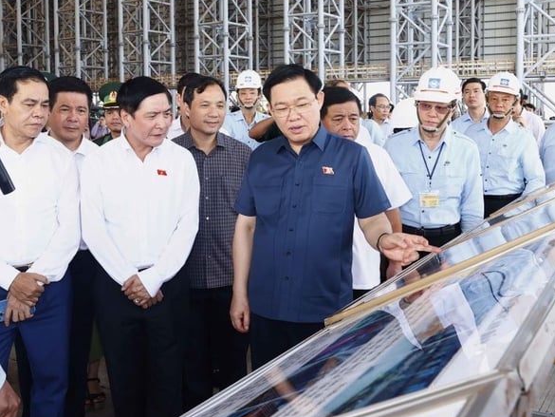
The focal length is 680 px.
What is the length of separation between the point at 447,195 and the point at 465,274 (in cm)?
232

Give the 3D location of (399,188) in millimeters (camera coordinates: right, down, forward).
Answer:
(629, -103, 3513)

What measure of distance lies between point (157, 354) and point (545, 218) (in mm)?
1731

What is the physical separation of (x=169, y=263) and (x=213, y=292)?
2.13ft

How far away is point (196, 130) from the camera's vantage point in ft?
11.7

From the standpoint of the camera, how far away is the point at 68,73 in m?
22.2

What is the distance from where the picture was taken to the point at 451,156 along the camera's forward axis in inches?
161

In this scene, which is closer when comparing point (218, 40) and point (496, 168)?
point (496, 168)

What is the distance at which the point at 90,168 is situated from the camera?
302cm

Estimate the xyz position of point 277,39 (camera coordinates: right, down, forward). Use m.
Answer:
(0.00, -6.66, 26.57)

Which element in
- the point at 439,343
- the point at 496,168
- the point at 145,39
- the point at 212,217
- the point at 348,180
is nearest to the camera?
the point at 439,343

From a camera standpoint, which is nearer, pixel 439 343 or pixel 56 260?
pixel 439 343

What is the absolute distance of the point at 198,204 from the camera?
3317mm

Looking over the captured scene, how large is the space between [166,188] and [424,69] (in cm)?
1542

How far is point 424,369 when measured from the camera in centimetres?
119

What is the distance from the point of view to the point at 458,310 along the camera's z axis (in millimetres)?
1505

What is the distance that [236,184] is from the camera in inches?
141

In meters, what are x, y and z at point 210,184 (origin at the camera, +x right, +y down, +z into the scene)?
(-0.36, -0.13, 3.55)

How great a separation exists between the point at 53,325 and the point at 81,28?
20.8m

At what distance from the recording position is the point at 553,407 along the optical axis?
12.5 feet

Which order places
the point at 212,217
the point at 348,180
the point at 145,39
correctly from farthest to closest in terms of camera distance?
the point at 145,39, the point at 212,217, the point at 348,180

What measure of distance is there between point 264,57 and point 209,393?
945 inches

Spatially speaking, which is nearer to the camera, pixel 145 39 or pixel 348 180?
pixel 348 180
